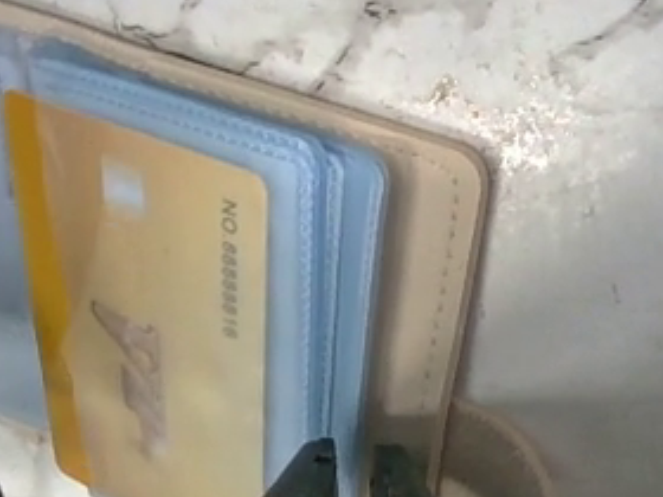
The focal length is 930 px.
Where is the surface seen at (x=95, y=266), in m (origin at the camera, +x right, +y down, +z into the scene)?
(-0.041, 0.003, 0.165)

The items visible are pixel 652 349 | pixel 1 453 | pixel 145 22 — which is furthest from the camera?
pixel 1 453

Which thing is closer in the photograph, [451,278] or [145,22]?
[451,278]

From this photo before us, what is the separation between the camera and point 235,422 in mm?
160

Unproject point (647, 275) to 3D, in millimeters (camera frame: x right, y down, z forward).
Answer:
(41, 3, 117)

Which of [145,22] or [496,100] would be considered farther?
[145,22]

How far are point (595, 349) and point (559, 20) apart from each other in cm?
4.4

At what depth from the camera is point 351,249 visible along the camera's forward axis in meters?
0.133

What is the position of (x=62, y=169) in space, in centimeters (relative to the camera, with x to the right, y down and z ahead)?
(-4.5, -1.3, 16.0)

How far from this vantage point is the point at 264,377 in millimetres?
151

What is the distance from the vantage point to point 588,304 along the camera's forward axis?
12.4 cm

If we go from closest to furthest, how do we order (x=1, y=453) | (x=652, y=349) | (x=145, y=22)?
(x=652, y=349) < (x=145, y=22) < (x=1, y=453)

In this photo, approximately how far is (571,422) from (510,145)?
0.042 metres

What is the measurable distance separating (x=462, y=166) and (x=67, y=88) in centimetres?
6.8

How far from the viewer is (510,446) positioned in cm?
13.9

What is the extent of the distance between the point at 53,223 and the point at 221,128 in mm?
46

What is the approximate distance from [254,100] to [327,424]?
0.172 ft

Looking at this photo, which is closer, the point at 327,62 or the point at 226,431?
the point at 327,62

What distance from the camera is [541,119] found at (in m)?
0.118

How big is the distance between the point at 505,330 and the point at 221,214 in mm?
46

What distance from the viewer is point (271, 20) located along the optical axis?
13.8cm

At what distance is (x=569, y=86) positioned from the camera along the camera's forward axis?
11.4cm

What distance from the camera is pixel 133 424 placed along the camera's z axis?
177 mm
